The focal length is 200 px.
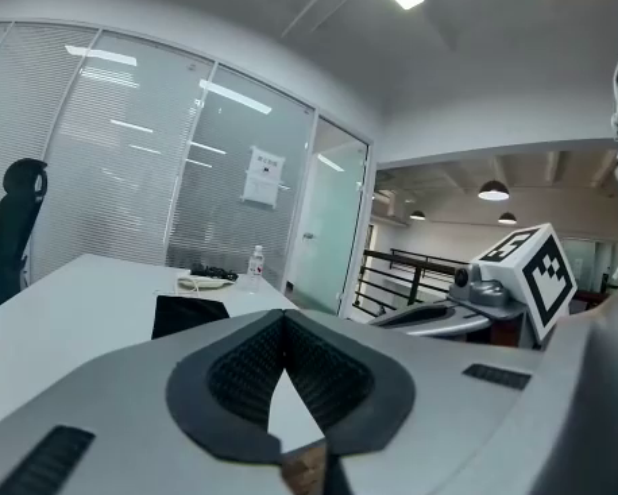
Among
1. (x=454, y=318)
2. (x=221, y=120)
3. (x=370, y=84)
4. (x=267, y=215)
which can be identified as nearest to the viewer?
(x=454, y=318)

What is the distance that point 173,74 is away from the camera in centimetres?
103.6

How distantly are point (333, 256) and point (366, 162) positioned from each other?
4.309ft

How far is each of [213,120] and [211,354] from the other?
1801 millimetres

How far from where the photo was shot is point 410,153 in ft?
7.223

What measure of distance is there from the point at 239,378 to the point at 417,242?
4.156 meters

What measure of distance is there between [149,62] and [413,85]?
3130 millimetres

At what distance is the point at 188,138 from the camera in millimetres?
1247

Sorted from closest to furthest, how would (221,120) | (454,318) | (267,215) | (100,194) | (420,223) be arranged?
1. (454,318)
2. (100,194)
3. (221,120)
4. (267,215)
5. (420,223)

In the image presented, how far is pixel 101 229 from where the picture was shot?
3.364 feet

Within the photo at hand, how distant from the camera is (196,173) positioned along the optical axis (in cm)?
135.0

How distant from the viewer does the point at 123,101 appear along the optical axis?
882mm

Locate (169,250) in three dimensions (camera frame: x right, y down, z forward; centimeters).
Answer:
(-106.2, 5.3, 135.4)

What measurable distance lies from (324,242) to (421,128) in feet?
6.065

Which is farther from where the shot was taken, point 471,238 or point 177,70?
point 471,238

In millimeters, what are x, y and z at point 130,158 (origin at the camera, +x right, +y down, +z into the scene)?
(-1283, -600, 1037)

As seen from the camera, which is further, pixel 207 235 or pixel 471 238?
pixel 471 238

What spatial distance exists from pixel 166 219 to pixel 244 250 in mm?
703

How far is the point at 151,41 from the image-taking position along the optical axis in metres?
0.820

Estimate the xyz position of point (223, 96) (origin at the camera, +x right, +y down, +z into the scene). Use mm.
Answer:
(-707, -1264, 1316)

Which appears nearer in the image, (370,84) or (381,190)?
(370,84)

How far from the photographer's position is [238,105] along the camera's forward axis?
1412mm

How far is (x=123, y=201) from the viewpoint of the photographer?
1.081m
